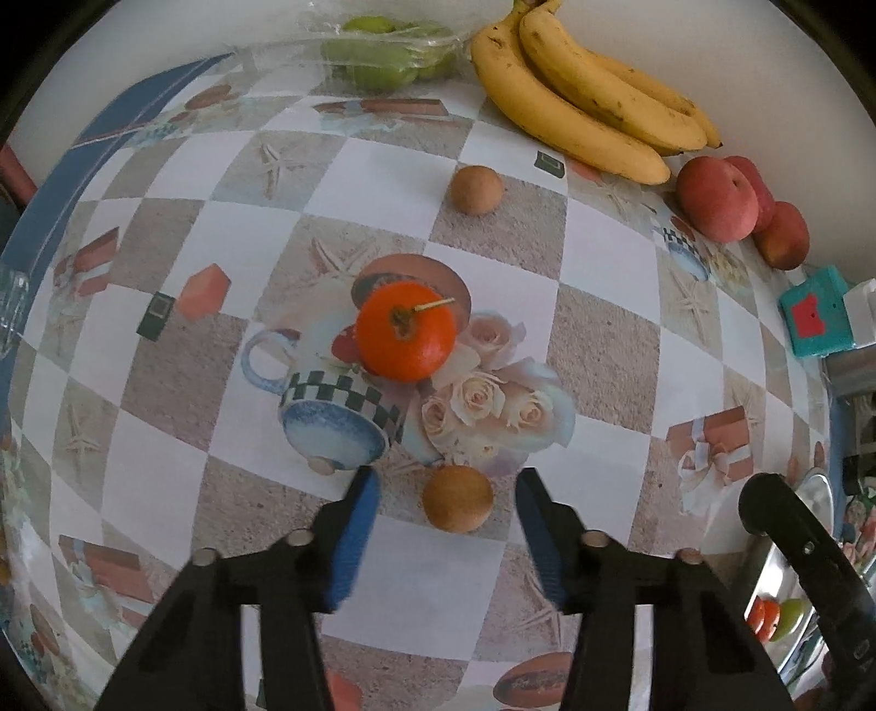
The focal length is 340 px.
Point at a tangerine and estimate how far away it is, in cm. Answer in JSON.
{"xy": [403, 344], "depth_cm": 11.0}
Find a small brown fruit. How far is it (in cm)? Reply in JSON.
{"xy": [476, 188], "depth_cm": 13.7}
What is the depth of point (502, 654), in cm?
11.7
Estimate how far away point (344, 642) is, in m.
0.109
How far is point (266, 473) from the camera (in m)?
0.120
